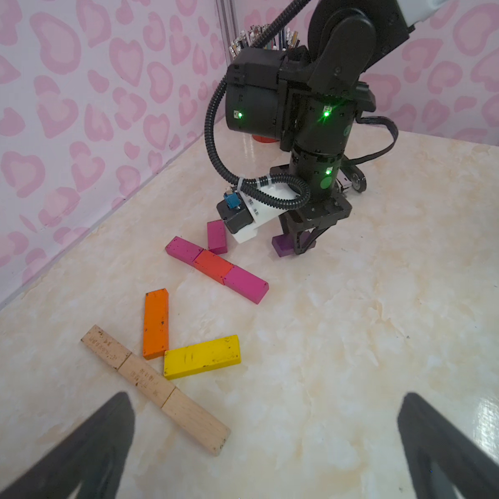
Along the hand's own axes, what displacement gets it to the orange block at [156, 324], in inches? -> Using the gripper's own axes, the move from the fingertips to the orange block at [156, 324] is 5.6 inches left, 6.4 inches down and 8.8 inches forward.
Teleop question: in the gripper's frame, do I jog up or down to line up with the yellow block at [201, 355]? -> To aim directly at the yellow block at [201, 355], the end effector must shift, in its own frame, down.
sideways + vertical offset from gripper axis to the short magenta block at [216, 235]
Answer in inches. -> In gripper coordinates, pointing the fingers straight at the short magenta block at [216, 235] calls for a shift of 3.1 inches left and 4.0 inches down.
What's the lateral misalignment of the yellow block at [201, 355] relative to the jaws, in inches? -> I'd say 3.0 inches left.
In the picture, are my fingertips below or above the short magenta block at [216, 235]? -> In the picture, the fingertips are below the short magenta block at [216, 235].
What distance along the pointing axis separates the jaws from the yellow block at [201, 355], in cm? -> 18.1 centimetres ahead.
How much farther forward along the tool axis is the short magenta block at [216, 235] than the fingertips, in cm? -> The short magenta block at [216, 235] is 35.0 centimetres ahead.
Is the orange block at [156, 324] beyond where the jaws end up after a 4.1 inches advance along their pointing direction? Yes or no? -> yes
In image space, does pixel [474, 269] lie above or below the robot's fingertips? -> In the image, pixel [474, 269] is above the robot's fingertips.
